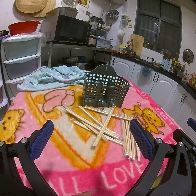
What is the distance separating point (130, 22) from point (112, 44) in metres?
0.78

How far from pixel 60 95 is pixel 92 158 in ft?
0.97

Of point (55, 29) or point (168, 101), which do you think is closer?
point (55, 29)

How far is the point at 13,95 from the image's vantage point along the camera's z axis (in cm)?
54.3

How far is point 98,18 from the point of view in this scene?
0.87 meters

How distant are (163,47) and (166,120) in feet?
6.26

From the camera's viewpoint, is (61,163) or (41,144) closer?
(41,144)

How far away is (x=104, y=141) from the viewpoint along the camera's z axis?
0.25 metres

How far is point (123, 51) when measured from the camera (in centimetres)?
179.5

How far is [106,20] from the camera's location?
1.40 m

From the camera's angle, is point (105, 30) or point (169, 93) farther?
point (105, 30)

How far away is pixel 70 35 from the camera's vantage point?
68.9 centimetres

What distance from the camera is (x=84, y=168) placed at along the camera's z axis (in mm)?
168

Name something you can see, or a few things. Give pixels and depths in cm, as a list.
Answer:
- pink blanket (63, 151): 19.3 cm
- light blue cloth (54, 76): 46.5 cm

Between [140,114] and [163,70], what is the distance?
1.38 meters

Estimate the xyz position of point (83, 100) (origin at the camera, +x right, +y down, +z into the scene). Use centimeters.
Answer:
(-5.3, 1.0, 35.0)

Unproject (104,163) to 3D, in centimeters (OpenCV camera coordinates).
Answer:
(2.0, 16.1, 18.6)

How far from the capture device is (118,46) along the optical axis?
1.78 meters
